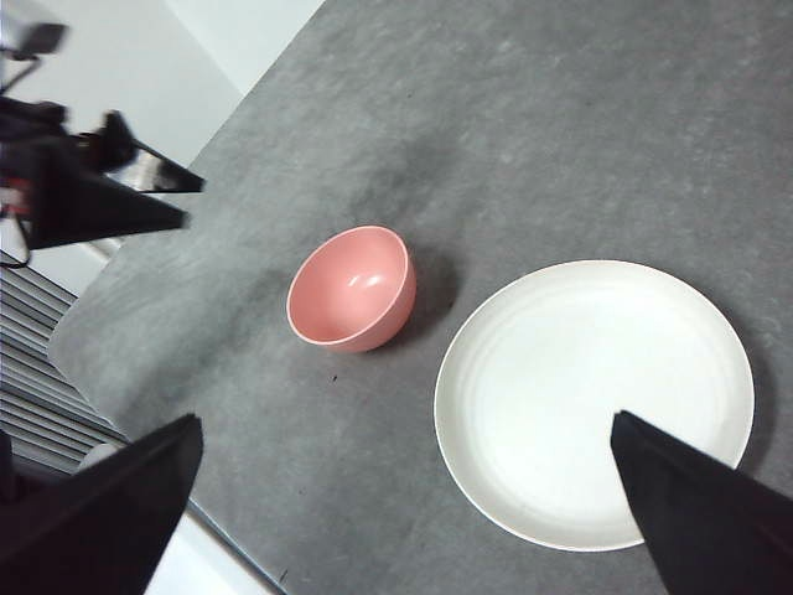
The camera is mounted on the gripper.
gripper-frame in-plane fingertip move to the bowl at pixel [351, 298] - left: 5.2 centimetres; down: 12.0 centimetres
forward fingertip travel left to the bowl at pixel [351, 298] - 38.6 centimetres
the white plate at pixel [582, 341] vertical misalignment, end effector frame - down: 10.6 centimetres
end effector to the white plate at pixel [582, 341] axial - 26.2 centimetres
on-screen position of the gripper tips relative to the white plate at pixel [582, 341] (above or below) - below
